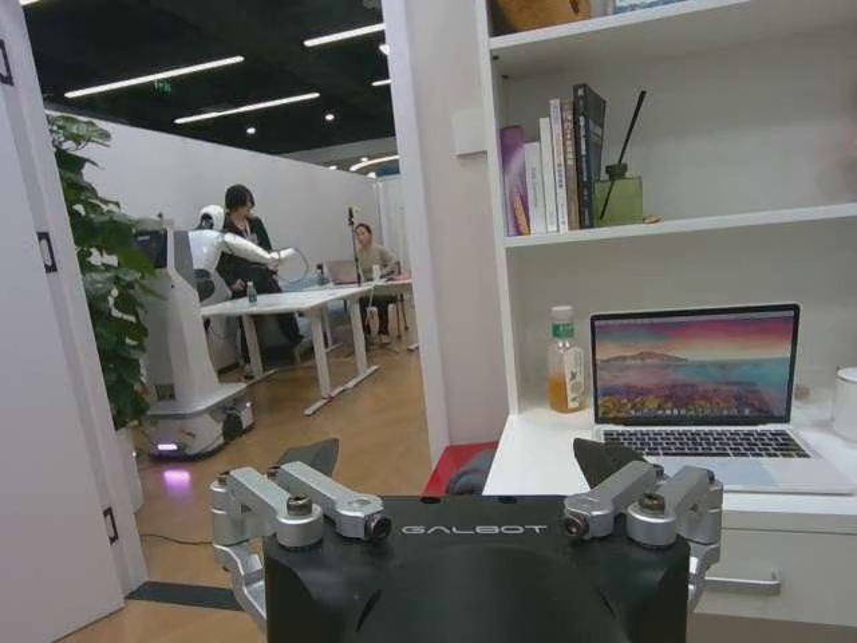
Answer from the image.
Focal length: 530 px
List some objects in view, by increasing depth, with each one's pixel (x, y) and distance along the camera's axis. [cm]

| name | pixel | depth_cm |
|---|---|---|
| white table | [794, 556] | 63.5 |
| silver laptop | [709, 389] | 84.3 |
| book | [567, 105] | 94.8 |
| book | [556, 125] | 95.9 |
| book | [589, 109] | 96.1 |
| book | [545, 131] | 96.5 |
| orange juice bottle | [565, 359] | 99.1 |
| book | [512, 146] | 99.3 |
| book | [534, 184] | 99.5 |
| green reed diffuser | [619, 198] | 101.4 |
| red stool | [453, 458] | 126.7 |
| green leafy plant | [114, 269] | 219.1 |
| white robot | [192, 414] | 283.7 |
| white table | [312, 303] | 354.6 |
| silver laptop | [342, 272] | 506.5 |

